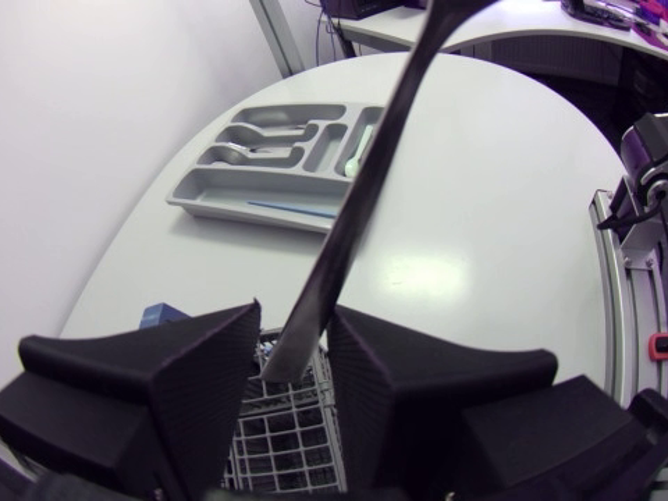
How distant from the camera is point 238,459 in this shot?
18.1 centimetres

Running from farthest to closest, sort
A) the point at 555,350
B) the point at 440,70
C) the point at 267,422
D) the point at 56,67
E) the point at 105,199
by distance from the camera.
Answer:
the point at 440,70 > the point at 105,199 > the point at 56,67 > the point at 555,350 > the point at 267,422

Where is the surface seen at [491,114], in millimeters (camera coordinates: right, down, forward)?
(297, -241, 491)

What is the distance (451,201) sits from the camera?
41.0 cm

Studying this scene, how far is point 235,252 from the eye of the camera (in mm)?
462

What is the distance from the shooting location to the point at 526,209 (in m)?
0.37

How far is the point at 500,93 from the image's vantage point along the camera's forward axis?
520 millimetres

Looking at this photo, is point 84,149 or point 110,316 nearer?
point 110,316

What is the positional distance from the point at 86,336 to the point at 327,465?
53.2 cm

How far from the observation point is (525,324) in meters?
0.29

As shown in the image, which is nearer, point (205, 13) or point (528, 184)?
point (528, 184)

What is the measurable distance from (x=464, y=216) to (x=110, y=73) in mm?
777

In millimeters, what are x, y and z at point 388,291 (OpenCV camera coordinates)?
(64, 48, 364)

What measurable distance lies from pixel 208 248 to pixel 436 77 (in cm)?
59.7

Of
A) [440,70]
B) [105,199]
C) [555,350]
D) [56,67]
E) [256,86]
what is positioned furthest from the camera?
[256,86]

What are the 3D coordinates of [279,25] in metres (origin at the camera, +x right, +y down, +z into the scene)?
(-0.137, -0.609, 0.690)

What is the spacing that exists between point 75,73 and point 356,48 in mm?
1248

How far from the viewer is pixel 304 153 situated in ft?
1.57

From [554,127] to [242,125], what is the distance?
60.5cm

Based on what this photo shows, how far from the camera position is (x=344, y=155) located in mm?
476

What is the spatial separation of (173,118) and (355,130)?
20.72 inches

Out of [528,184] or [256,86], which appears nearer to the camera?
[528,184]

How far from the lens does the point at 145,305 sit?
0.45 metres
